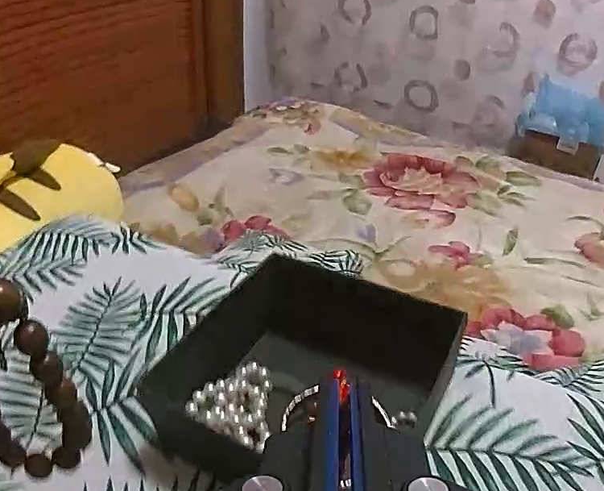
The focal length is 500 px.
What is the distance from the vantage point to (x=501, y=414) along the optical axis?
26.5 cm

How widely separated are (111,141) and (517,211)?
98.1cm

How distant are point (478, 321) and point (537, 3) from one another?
1.53m

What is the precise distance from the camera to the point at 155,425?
0.24 metres

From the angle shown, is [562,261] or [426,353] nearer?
[426,353]

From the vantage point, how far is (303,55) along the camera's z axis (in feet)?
7.27

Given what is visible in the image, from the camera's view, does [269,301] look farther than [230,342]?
Yes

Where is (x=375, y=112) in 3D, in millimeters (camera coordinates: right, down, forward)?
(327, -605, 2183)

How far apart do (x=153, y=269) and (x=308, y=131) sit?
1.02m

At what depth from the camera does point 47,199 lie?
2.268 ft

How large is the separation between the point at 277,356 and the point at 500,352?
462 mm

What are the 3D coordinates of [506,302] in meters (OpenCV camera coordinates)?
(0.341, 0.094, 0.778)

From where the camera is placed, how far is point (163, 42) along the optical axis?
3.908 feet

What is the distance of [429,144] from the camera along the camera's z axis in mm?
1342

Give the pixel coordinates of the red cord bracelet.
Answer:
(342, 380)

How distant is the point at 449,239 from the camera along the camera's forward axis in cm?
95.4

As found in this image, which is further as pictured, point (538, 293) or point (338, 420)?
point (538, 293)

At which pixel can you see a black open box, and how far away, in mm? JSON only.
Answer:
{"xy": [315, 314], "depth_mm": 310}

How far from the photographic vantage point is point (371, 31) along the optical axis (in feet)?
6.58
